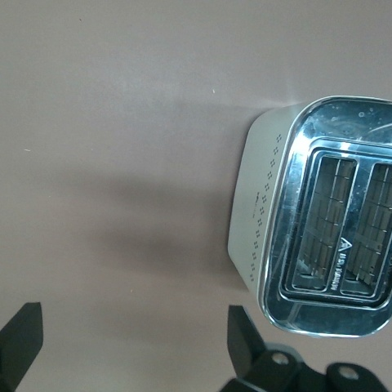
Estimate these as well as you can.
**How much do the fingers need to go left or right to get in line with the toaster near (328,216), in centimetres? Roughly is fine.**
right: 19 centimetres

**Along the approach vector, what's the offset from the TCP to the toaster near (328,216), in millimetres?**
173 millimetres

